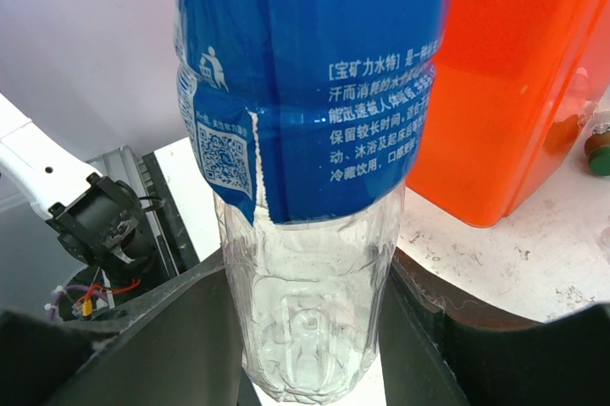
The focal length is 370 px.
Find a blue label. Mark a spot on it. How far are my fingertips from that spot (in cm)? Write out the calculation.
Where the fingertips would meet: at (311, 247), depth ≈ 14.9 cm
Blue label: at (305, 75), depth ≈ 5.4 cm
Ahead = object depth - fingertip depth = 5.4 - 14.9 = -9.5 cm
Right of the fingertips ≈ 0.1 cm
Down from the fingertips ≈ -3.7 cm
Distance = sqrt(ahead^2 + right^2 + down^2) = sqrt((-9.5)^2 + 0.1^2 + (-3.7)^2) = 10.2 cm
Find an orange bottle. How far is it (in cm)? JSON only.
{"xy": [529, 57], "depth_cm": 29.8}
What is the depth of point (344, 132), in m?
0.060
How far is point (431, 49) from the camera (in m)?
0.064
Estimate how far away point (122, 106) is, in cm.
63.5
